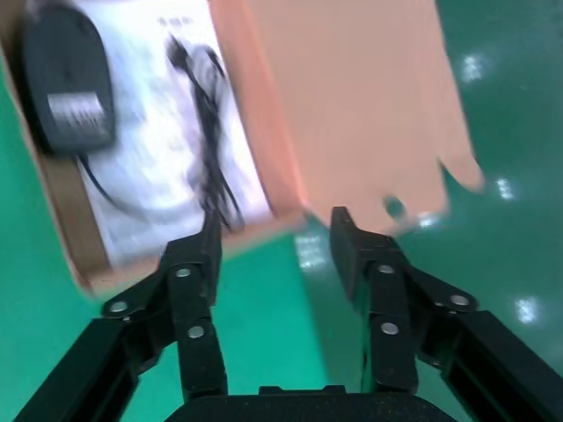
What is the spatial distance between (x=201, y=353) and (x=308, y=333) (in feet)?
1.072

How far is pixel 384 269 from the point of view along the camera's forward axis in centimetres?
12.2

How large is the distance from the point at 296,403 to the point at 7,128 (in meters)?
0.300

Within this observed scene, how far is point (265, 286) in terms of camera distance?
375 millimetres

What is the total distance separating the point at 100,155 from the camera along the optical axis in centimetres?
29.2

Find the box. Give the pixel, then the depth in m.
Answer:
[64,206], 0.272 m

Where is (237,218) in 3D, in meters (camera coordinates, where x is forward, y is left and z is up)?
(0.350, 0.040, -0.007)

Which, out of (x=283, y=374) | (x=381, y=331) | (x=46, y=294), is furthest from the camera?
(x=283, y=374)

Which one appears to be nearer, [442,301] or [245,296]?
[442,301]

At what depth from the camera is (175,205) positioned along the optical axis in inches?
12.63

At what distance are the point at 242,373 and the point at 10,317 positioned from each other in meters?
0.198

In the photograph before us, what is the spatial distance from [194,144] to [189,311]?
256mm

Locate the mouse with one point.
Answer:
(68, 78)

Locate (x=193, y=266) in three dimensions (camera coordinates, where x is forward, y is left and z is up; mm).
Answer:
(120, 28, -18)

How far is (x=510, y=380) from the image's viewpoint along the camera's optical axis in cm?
8.5

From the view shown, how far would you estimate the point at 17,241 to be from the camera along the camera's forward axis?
26.3cm

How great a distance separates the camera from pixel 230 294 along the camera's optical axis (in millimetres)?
353

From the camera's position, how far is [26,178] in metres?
0.271

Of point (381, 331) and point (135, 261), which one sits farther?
point (135, 261)
